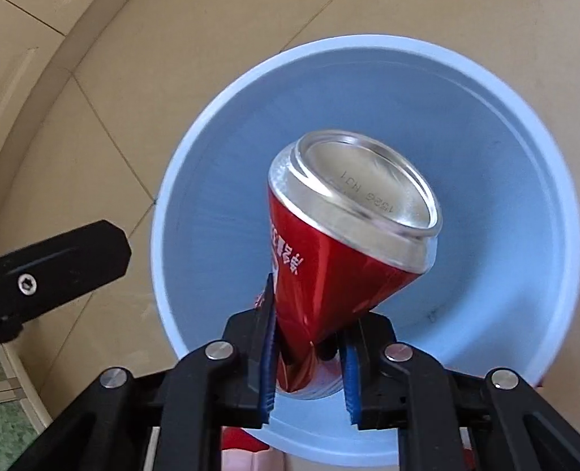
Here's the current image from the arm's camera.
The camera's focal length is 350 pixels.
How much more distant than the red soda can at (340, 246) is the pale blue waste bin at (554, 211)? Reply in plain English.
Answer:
About 8.0cm further away.
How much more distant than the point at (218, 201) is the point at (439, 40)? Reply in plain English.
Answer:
About 18.5cm further away.
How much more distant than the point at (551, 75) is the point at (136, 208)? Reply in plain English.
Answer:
About 20.4cm further away.
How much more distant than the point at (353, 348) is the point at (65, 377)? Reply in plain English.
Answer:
About 51.9cm further away.
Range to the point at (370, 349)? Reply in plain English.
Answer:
8.4cm.
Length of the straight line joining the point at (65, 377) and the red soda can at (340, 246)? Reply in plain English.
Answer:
Approximately 79.3cm.
